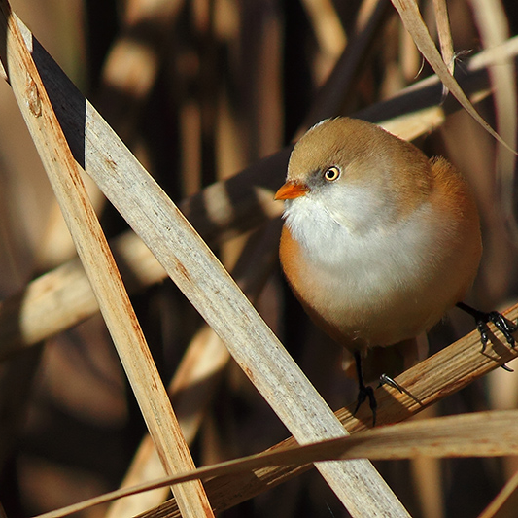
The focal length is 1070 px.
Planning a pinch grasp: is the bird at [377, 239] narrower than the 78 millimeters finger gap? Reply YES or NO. YES
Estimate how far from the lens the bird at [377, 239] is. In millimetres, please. 249
